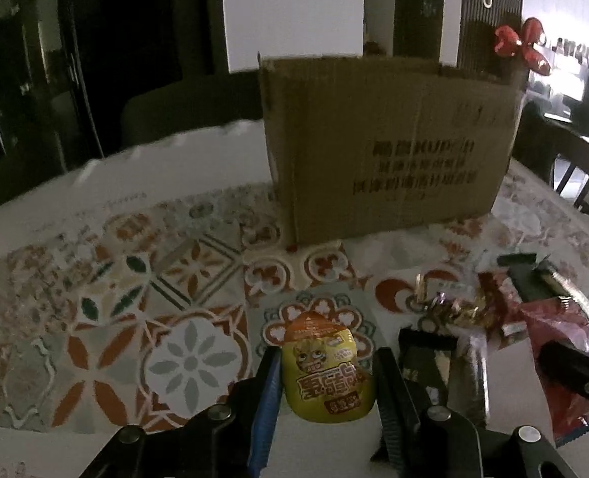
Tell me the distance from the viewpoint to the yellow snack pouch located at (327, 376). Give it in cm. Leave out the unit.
10.2
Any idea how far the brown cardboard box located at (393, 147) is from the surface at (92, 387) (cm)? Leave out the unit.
30.1
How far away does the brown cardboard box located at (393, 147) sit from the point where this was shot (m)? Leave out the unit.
0.231
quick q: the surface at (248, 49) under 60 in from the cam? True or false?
True
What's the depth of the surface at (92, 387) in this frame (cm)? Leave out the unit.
18.0
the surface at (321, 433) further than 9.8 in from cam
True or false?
False
